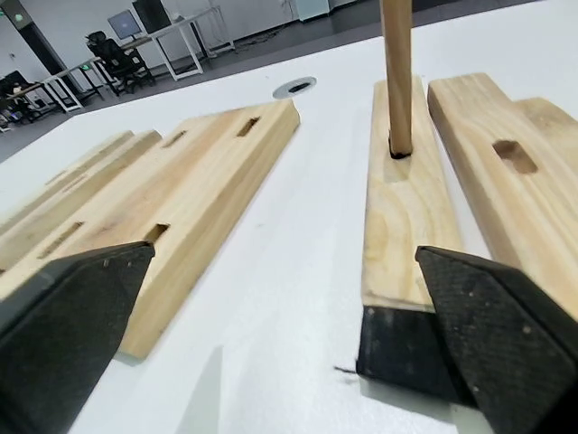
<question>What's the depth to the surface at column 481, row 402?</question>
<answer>About 2.5 inches.</answer>
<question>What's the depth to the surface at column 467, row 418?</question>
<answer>About 3.1 inches.</answer>
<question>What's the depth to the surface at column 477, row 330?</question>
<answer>About 2.6 inches.</answer>
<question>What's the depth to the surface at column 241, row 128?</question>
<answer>About 9.4 inches.</answer>
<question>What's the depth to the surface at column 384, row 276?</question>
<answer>About 4.3 inches.</answer>
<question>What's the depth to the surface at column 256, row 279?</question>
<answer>About 5.6 inches.</answer>
